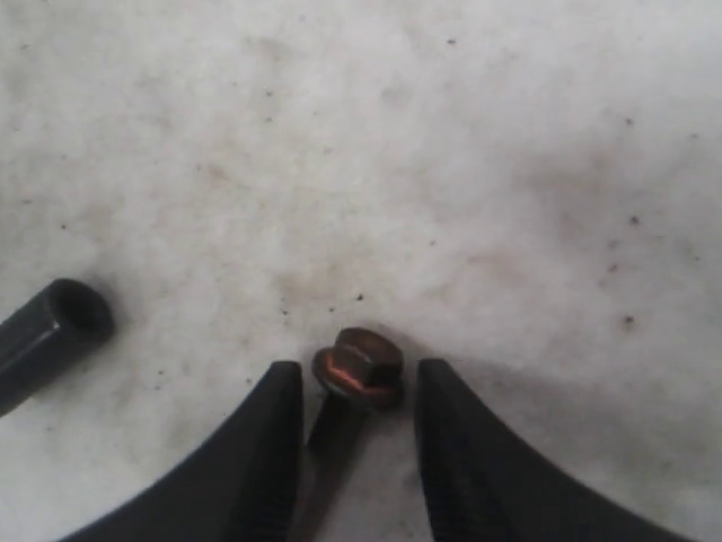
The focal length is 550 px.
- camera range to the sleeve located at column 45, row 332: 12.1 centimeters
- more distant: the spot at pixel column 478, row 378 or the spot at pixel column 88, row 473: the spot at pixel column 88, row 473
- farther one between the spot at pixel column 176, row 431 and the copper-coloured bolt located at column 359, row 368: the spot at pixel column 176, row 431
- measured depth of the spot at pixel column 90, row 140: 13.1 centimeters
